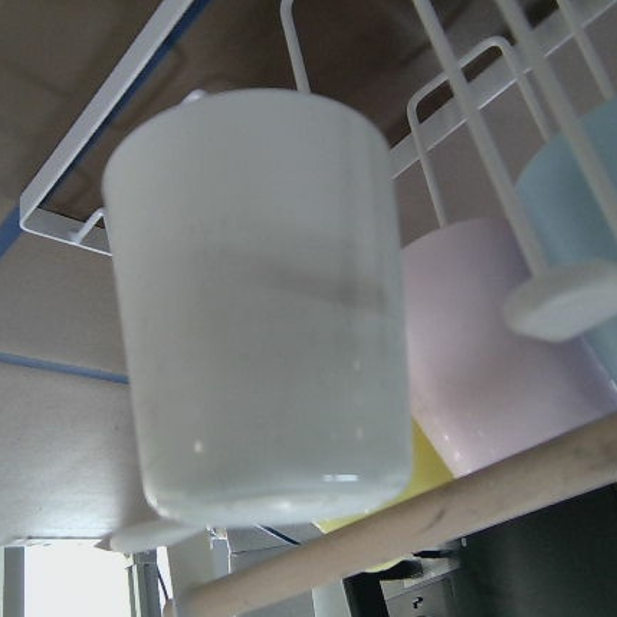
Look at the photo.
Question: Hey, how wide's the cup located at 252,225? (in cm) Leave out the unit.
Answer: 6.5

